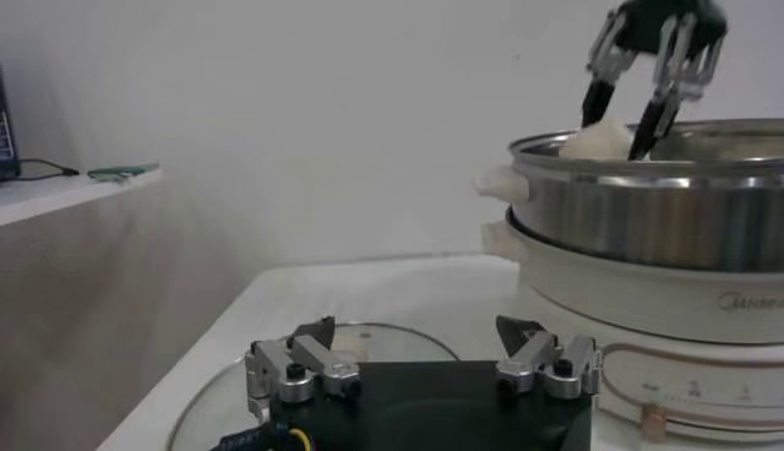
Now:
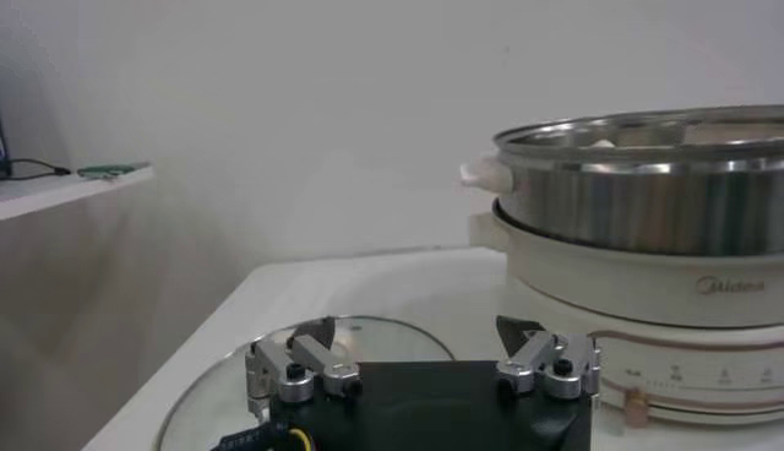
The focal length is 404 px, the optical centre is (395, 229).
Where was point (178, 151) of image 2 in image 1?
[186, 154]
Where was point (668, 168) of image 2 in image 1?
[687, 183]
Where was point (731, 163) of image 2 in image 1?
[752, 179]
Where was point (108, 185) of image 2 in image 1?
[117, 188]
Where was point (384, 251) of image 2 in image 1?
[390, 257]
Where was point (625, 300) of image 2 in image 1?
[642, 314]
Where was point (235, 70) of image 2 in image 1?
[245, 74]
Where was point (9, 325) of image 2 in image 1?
[14, 325]
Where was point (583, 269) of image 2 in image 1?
[599, 281]
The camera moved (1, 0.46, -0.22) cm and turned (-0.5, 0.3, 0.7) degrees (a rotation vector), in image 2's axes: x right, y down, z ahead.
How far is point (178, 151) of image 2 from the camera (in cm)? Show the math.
Same point in image 1: (186, 154)
Lens distortion: small
Without the rotation = (186, 154) rotated by (0.5, -0.3, -0.7) degrees = (182, 153)
Parallax in x = 182 - 178 = 4 px, too small to triangulate
Depth by eye ≈ 71.7 cm
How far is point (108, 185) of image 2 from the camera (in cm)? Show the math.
Same point in image 1: (117, 188)
Lens distortion: small
Without the rotation = (117, 188) rotated by (0.5, -0.3, -0.7) degrees = (113, 188)
Parallax in x = 113 - 108 = 5 px, too small to triangulate
Depth by eye ≈ 52.9 cm
